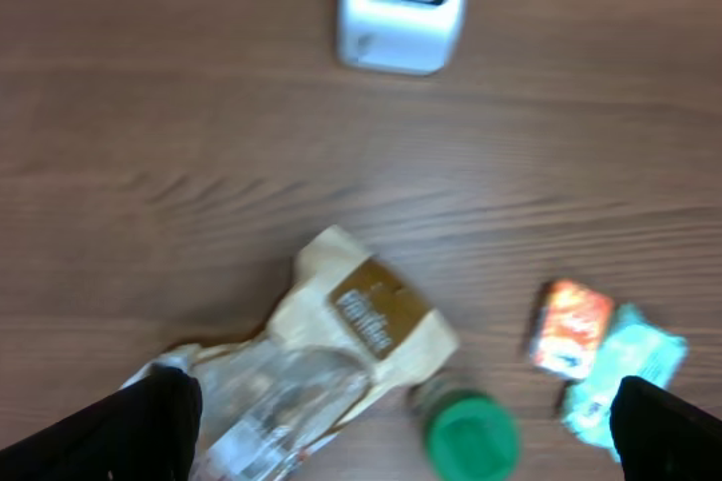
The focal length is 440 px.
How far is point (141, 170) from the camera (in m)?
0.359
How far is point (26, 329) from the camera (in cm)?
34.0
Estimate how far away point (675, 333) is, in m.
0.416
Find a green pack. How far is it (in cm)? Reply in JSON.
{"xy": [643, 353], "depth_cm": 37.6}
